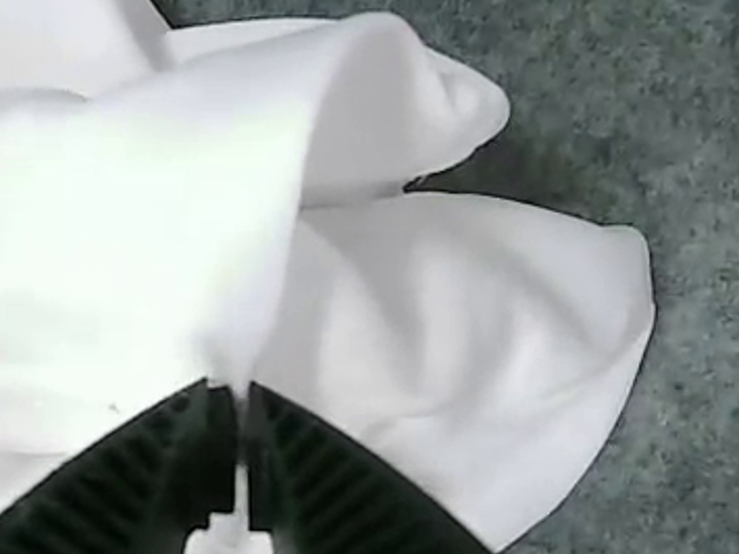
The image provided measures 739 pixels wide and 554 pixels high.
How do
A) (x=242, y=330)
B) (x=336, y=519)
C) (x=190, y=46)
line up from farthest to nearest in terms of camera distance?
(x=190, y=46) > (x=242, y=330) > (x=336, y=519)

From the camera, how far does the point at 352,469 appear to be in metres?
0.113

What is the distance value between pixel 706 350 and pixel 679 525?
4.3cm

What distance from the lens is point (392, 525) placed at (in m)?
0.104

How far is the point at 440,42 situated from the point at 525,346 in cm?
6.3

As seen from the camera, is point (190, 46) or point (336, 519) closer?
point (336, 519)

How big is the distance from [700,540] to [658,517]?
0.011 m

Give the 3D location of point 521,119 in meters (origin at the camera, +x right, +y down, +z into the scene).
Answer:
(0.030, -0.032, 0.194)

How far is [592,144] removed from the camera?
0.196m

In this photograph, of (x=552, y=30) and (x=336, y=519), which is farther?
(x=552, y=30)

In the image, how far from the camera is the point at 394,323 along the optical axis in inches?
6.25

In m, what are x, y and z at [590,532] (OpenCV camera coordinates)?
(0.051, 0.059, 0.224)

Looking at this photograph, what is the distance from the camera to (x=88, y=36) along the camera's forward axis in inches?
6.90

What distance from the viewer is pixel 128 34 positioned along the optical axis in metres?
0.177

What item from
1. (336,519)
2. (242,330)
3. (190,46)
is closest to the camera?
(336,519)

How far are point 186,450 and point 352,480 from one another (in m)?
0.021

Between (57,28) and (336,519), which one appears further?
(57,28)

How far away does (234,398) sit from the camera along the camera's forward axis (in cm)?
13.6

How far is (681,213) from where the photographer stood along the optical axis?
0.200 meters

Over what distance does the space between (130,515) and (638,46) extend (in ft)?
0.448

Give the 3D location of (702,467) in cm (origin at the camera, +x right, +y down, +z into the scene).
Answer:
(7.4, 4.2, 21.8)

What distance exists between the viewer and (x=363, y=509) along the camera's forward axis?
0.107m
